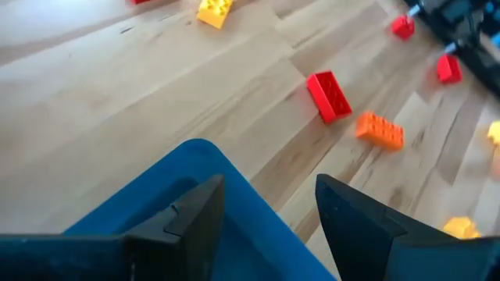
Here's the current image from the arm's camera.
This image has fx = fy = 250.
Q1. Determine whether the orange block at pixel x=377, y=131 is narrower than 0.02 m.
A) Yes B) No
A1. B) No

